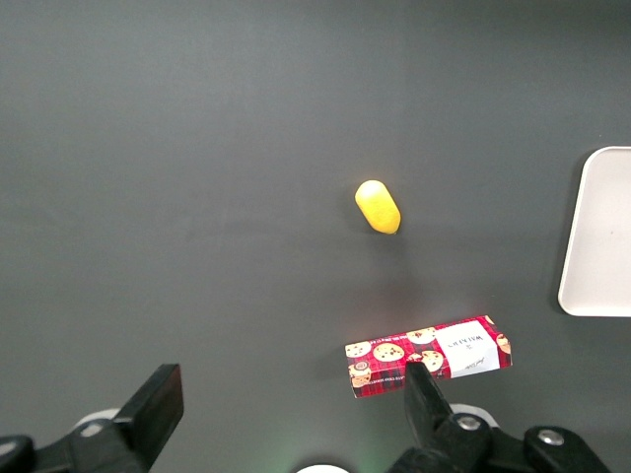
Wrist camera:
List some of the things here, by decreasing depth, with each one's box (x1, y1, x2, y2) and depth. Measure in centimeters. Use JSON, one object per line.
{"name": "white tray", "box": [558, 147, 631, 316], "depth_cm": 59.9}
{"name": "red plaid box", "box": [345, 315, 512, 397], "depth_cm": 55.2}

